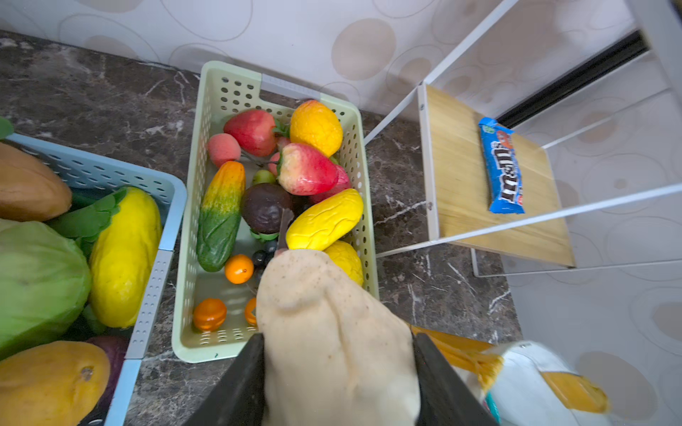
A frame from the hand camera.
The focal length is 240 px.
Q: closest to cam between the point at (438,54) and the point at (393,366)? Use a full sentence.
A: Of the two, the point at (438,54) and the point at (393,366), the one nearest the camera is the point at (393,366).
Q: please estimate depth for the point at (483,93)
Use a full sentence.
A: The point at (483,93) is at a depth of 20.2 inches.
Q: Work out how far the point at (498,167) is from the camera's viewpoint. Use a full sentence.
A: The point at (498,167) appears at a camera distance of 12.2 inches.
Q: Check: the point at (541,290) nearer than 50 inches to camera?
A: yes
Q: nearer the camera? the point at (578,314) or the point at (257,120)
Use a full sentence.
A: Of the two, the point at (578,314) and the point at (257,120), the one nearest the camera is the point at (257,120).
